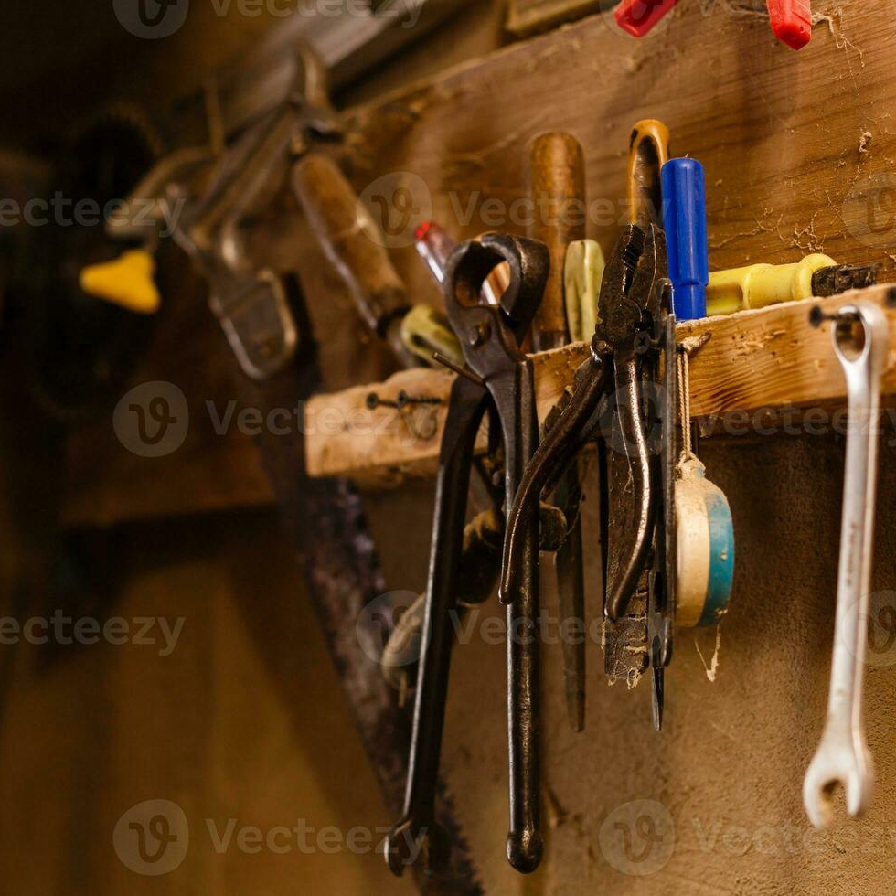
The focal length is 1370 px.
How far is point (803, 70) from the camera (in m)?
0.540
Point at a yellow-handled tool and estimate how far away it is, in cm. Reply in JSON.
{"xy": [784, 283], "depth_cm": 47.8}
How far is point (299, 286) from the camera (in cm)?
71.9
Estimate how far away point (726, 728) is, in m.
0.559
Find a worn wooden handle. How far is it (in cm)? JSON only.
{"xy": [556, 226], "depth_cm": 56.1}
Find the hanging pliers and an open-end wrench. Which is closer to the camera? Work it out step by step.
Hanging pliers: pixel (454, 460), depth ≈ 54.9 cm
Open-end wrench: pixel (855, 577), depth ≈ 41.3 cm
Comparison: 41.3 < 54.9
Closer to the camera: open-end wrench
